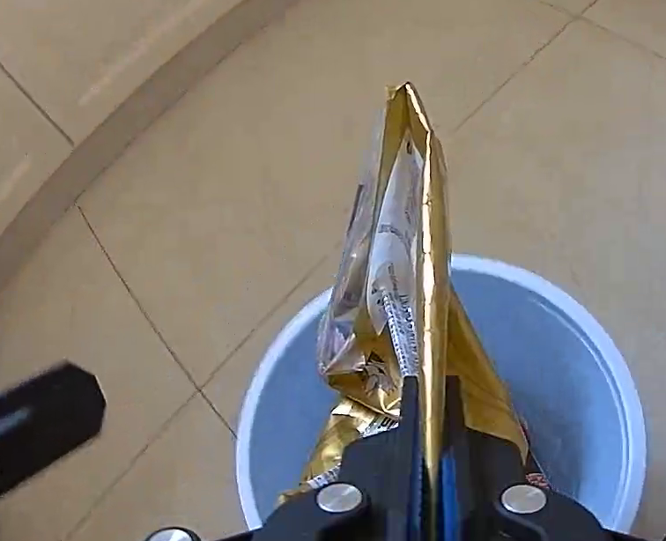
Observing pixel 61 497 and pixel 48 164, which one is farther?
pixel 48 164

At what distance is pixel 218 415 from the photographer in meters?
0.637

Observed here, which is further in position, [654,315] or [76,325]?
[76,325]

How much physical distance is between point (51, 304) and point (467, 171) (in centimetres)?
68.8

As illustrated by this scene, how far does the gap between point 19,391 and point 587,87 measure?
762 mm

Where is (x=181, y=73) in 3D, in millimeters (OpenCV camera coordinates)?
(-282, -345, 906)

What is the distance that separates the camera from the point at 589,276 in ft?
1.835

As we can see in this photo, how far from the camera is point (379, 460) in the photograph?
0.299ft

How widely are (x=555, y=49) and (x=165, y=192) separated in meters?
0.644

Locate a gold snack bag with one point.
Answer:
(414, 277)

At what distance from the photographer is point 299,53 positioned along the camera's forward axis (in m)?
0.887

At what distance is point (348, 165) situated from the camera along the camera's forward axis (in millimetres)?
738

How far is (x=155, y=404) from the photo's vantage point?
0.674 metres

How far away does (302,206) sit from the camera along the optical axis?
731 millimetres

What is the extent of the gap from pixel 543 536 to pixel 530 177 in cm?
63.0

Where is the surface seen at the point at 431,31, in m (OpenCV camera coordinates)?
(0.149, -0.389, 0.815)

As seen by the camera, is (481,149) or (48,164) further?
(48,164)

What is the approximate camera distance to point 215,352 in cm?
67.7
